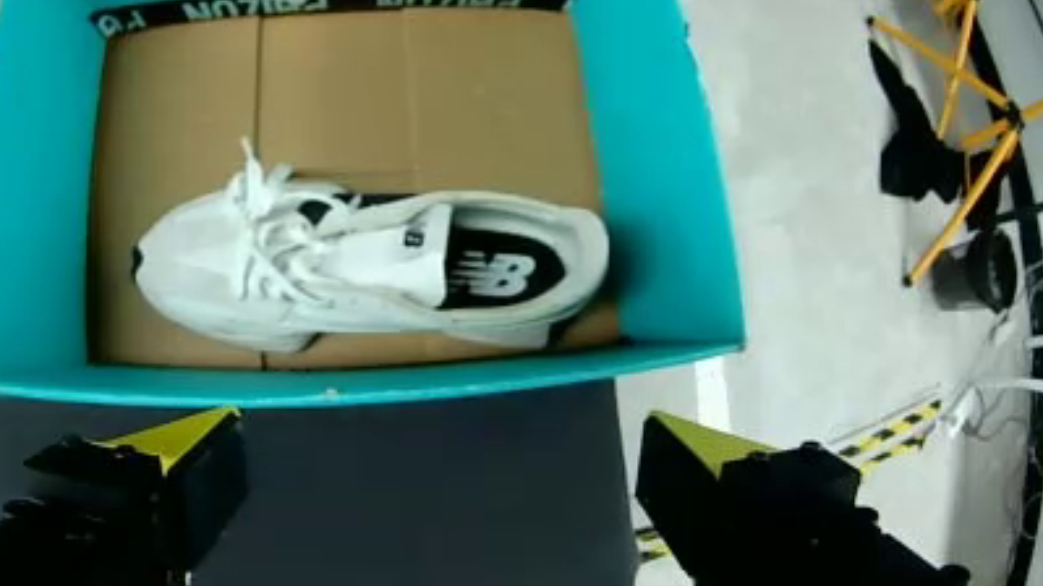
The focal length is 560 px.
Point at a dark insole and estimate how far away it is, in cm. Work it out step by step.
Position in the image: (497, 268)
Opposite edges: (502, 305), (506, 234)
Size in pixels = sqrt((506 - 502)**2 + (305 - 234)**2) = 71 px
Actual size ~ 4.0 cm
Depth = focal length * actual size / size in pixels = 560 * 4.0 / 71 = 31.5 cm
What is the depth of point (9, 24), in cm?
24.3
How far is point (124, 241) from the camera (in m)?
0.359
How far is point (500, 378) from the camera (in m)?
0.240
